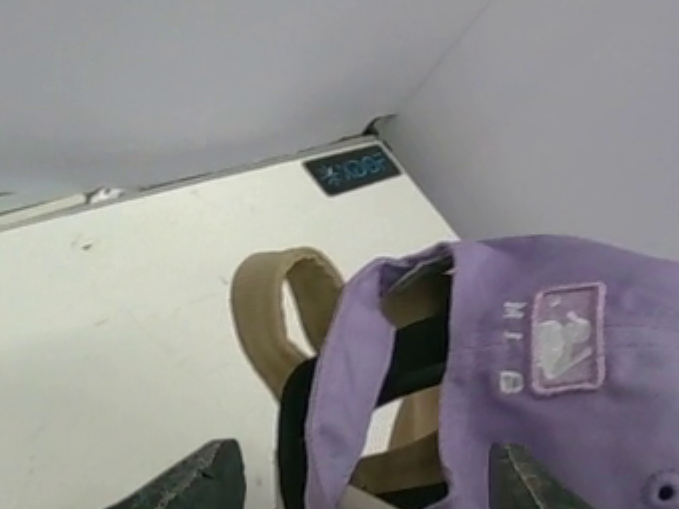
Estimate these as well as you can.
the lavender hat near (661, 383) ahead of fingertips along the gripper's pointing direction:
0.021 m
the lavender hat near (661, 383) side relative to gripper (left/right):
right
